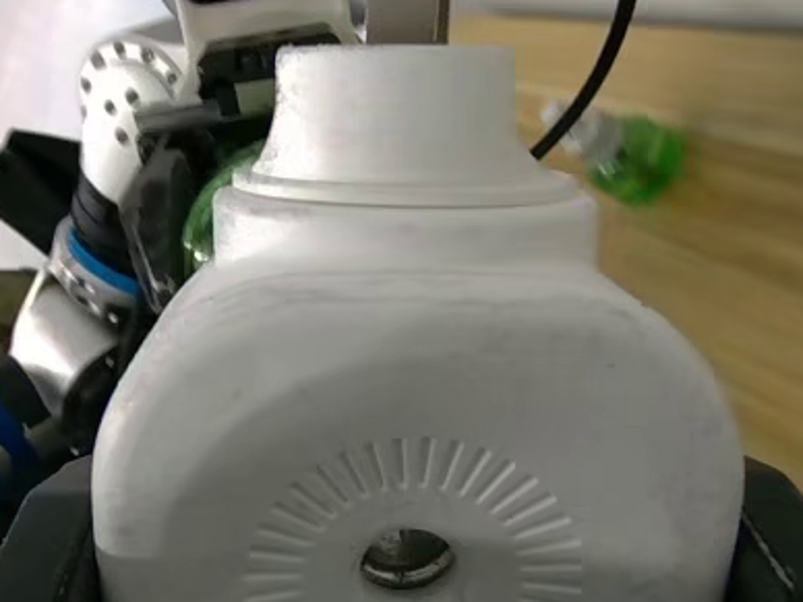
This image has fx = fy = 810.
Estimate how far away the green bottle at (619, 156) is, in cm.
47.3
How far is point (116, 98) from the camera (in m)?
0.319
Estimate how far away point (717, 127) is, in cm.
44.6
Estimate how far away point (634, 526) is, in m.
0.069
